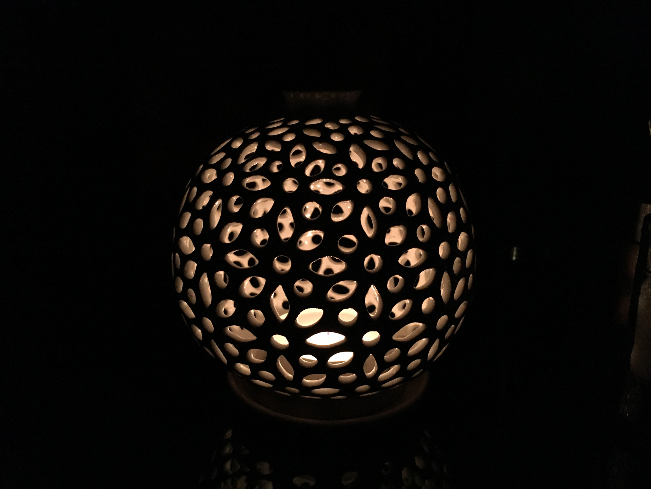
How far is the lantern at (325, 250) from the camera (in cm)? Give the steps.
Edges: (323, 118), (323, 421)
Physical size ≈ 15.9 cm
Size in pixels = 421 − 118 = 303 px
Focal length ≈ 540 px
Depth = focal length × physical size / size in pixels = 540 × 15.9 / 303 = 28.3 cm
